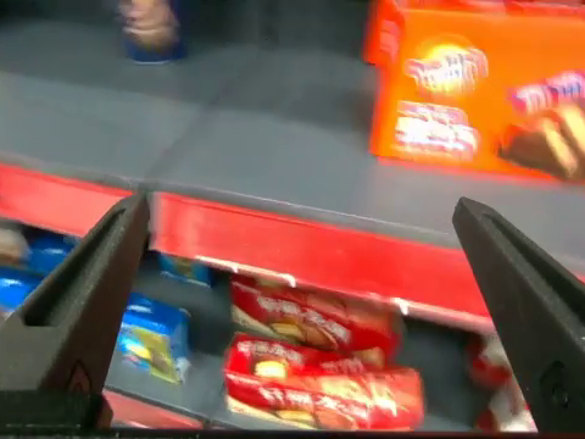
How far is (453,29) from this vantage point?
0.23m

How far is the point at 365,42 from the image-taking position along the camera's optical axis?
0.43 meters

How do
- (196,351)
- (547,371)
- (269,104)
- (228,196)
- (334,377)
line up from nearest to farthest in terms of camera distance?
1. (547,371)
2. (228,196)
3. (269,104)
4. (334,377)
5. (196,351)

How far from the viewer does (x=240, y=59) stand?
0.40m

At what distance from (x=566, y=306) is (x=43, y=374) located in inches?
3.92

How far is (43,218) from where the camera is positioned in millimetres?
283

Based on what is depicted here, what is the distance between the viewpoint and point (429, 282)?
0.24m

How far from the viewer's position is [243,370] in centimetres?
47.6

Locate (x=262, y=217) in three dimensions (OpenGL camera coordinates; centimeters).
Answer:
(-1.9, 0.1, -24.5)

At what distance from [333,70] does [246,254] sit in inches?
8.62

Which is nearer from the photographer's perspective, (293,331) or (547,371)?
(547,371)

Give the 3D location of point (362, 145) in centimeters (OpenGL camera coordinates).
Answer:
(5.0, 5.3, -28.9)

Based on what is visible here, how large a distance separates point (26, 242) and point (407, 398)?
1.807 ft

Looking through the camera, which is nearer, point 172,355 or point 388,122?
point 388,122

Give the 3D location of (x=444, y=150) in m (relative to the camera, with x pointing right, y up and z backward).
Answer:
(0.102, 0.046, -0.273)

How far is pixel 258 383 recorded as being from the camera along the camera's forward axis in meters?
0.48

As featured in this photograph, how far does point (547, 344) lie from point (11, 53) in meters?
0.52

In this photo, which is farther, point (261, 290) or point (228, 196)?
point (261, 290)

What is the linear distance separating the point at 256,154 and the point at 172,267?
46.1cm

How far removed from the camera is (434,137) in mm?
271

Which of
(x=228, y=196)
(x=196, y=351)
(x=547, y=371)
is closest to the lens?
(x=547, y=371)

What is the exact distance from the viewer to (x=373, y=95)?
13.77 inches

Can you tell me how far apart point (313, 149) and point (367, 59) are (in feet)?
0.58
